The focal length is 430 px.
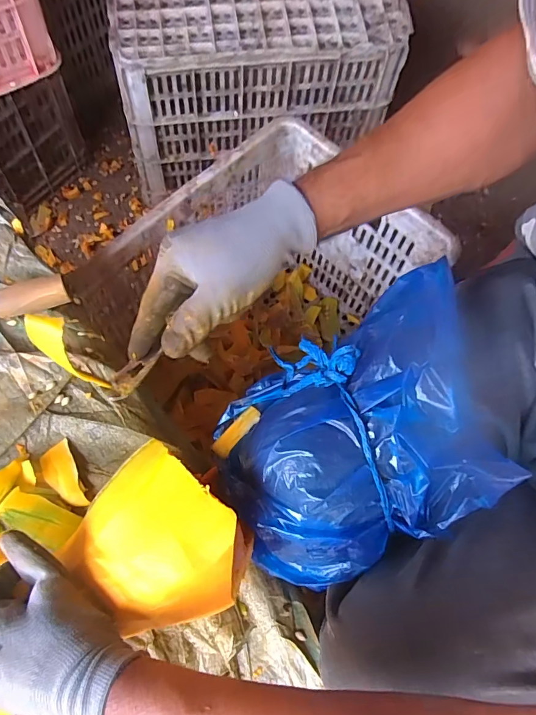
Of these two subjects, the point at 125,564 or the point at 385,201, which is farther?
the point at 385,201

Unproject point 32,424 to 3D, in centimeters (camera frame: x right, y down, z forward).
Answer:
(-24.7, 7.4, 42.5)

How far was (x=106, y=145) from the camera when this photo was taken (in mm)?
1132

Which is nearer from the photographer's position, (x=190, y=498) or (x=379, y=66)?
(x=190, y=498)

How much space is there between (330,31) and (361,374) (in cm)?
78.3

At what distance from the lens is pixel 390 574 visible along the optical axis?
314 mm

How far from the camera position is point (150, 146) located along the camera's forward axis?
93.2cm

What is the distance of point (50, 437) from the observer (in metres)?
0.431

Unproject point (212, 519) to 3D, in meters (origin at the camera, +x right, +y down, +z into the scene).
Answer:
(-0.040, 0.116, 0.281)

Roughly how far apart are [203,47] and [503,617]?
0.937 m

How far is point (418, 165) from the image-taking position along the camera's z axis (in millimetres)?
370

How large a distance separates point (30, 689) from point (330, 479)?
0.244 metres

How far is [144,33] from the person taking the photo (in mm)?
864

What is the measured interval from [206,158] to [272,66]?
201mm

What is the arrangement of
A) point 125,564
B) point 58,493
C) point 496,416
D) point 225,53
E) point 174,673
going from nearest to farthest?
point 174,673, point 125,564, point 496,416, point 58,493, point 225,53

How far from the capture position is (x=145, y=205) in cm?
105.2

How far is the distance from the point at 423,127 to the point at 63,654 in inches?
17.65

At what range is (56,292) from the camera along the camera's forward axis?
1.562 feet

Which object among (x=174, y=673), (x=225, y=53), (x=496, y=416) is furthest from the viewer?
(x=225, y=53)

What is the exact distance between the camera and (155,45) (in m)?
0.852

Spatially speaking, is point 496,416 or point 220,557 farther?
point 496,416

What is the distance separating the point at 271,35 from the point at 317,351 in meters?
0.738

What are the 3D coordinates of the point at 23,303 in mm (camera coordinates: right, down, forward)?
(-270, -52, 474)
